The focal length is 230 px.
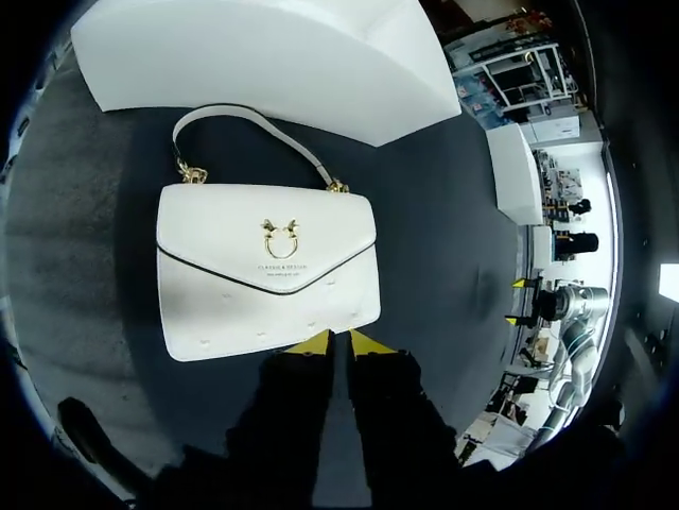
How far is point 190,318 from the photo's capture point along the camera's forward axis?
13.0cm

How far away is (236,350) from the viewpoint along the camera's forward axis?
0.148 metres

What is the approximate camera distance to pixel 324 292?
0.193 m

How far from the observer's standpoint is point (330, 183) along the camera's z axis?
247 mm

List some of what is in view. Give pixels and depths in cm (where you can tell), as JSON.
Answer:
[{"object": "handbag", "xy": [266, 267], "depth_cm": 16.0}, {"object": "white block", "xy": [266, 54]}]

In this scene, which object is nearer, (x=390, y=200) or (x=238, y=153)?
(x=238, y=153)

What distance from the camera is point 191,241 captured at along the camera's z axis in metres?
0.132

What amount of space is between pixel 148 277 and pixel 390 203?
32.5 centimetres

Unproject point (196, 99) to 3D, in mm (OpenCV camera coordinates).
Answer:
(-142, -153, 150)

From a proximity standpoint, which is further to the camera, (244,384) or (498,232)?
(498,232)

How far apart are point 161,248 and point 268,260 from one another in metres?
0.083

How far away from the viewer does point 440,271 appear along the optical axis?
0.400 meters

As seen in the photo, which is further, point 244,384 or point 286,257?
point 244,384

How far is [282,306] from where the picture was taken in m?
0.171

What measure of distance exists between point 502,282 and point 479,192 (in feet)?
1.200

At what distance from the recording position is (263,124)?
0.676ft

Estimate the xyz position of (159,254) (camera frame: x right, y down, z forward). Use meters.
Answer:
(-0.125, 0.001, 0.120)

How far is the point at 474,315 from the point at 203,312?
0.610 meters
